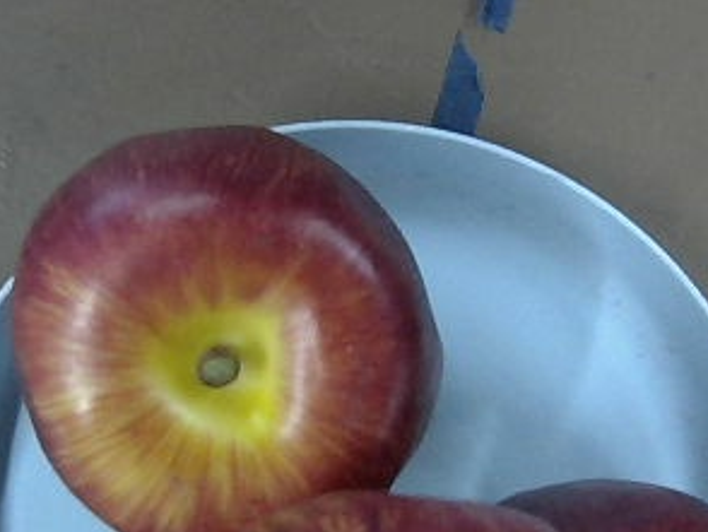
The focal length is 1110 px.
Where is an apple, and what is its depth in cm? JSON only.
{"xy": [229, 340], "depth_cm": 17.8}
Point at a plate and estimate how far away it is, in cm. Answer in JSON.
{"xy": [593, 364], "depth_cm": 24.1}
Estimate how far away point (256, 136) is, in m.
0.192
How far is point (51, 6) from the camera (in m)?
0.244
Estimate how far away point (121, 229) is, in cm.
17.8
